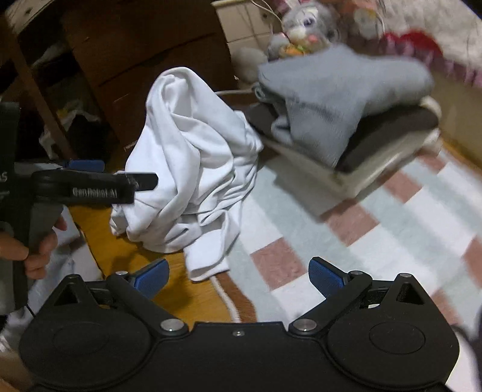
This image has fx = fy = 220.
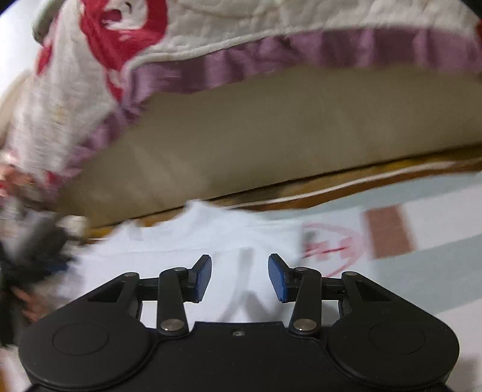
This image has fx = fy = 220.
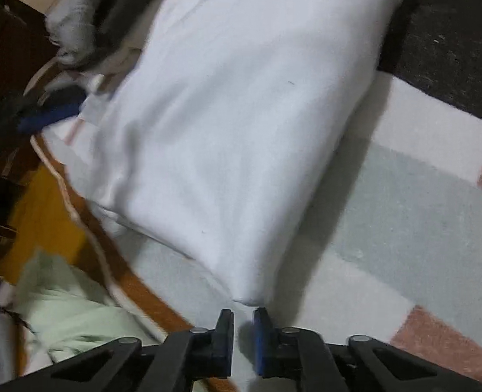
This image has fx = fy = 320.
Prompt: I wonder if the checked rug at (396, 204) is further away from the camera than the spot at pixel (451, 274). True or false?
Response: true

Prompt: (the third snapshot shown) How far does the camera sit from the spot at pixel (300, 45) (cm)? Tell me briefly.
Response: Close to 16 centimetres.

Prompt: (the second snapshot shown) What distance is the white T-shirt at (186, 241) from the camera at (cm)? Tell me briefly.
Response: The depth is 31 centimetres.

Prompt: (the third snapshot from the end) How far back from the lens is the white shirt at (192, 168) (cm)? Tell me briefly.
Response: Looks like 32 centimetres.

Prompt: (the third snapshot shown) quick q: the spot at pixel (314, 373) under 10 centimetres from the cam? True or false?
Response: true

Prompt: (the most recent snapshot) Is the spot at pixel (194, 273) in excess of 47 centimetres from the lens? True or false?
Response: false

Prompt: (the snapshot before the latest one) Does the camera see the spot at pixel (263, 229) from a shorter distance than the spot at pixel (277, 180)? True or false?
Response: true

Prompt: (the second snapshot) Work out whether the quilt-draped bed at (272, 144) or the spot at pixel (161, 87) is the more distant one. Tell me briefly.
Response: The quilt-draped bed at (272, 144) sits farther back.

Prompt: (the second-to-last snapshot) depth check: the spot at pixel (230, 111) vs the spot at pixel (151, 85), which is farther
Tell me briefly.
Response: The spot at pixel (230, 111) is more distant.

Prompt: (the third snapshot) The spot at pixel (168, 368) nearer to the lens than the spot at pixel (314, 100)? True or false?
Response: true

